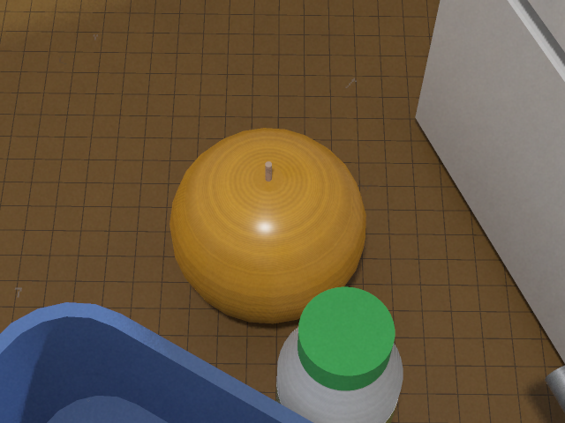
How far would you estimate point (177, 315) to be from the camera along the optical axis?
1.504 feet

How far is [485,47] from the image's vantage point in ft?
1.335

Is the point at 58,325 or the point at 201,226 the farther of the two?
the point at 201,226

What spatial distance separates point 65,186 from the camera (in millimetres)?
489

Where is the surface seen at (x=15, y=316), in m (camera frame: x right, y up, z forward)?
(-0.112, -0.044, 0.457)

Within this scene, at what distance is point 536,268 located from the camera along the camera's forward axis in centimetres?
43.5

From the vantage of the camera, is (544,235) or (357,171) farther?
(357,171)

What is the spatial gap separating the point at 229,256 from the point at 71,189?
116 mm

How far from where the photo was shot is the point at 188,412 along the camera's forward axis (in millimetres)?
404

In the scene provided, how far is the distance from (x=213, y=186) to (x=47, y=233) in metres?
0.103

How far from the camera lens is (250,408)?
358 mm

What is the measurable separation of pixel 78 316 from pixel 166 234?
0.112 metres

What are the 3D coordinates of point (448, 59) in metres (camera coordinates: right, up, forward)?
(0.068, 0.062, 0.443)

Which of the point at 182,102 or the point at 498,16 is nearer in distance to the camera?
the point at 498,16

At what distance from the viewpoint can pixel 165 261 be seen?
18.54 inches

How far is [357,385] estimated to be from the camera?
0.338 meters

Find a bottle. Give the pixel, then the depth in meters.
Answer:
(342, 360), 0.332 meters

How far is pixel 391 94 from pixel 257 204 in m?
0.139
